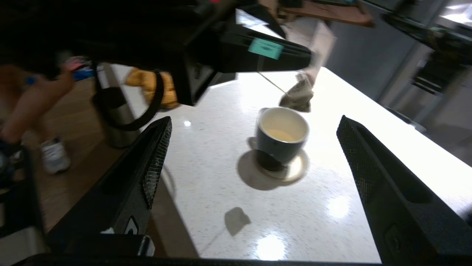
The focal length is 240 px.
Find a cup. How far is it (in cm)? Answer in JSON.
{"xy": [282, 126], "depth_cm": 43.3}
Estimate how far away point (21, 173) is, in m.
0.463
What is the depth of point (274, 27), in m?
1.371
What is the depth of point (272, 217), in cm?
39.3
